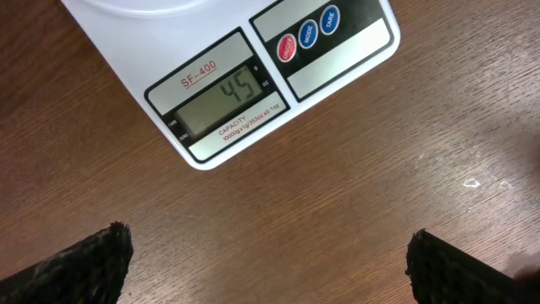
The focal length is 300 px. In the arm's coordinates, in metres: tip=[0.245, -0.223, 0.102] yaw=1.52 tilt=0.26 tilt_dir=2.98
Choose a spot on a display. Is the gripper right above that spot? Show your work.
Display: at (234, 90)
Where the gripper would land: (268, 156)
Gap right in the image ≈ -0.021 m
Gap up in the image ≈ 0.046 m
Image right, in the arm's axes = (cos(yaw), sin(yaw)) = (cos(1.52), sin(1.52)) = (0.051, 0.999)
Image up, in the arm's axes = (-sin(yaw), cos(yaw)) = (-0.999, 0.051)
Move = gap right · image right + gap up · image up = -0.021 · (0.051, 0.999) + 0.046 · (-0.999, 0.051) = (-0.047, -0.019) m
New position = tip + move = (0.245, -0.223) + (-0.047, -0.019) = (0.198, -0.242) m
Length of the move = √((-0.047)² + (-0.019)²) = 0.051 m
Lined up (within 0.02 m)? 0.051 ≥ 0.02, so no
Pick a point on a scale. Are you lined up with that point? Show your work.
Scale: at (229, 48)
Where the gripper would land: (268, 156)
Gap right in the image ≈ -0.024 m
Gap up in the image ≈ 0.069 m
Image right, in the arm's axes = (cos(yaw), sin(yaw)) = (cos(1.52), sin(1.52)) = (0.051, 0.999)
Image up, in the arm's axes = (-sin(yaw), cos(yaw)) = (-0.999, 0.051)
Move = gap right · image right + gap up · image up = -0.024 · (0.051, 0.999) + 0.069 · (-0.999, 0.051) = (-0.070, -0.020) m
New position = tip + move = (0.245, -0.223) + (-0.070, -0.020) = (0.175, -0.243) m
Length of the move = √((-0.070)² + (-0.020)²) = 0.073 m
Lined up (within 0.02 m)? 0.073 ≥ 0.02, so no
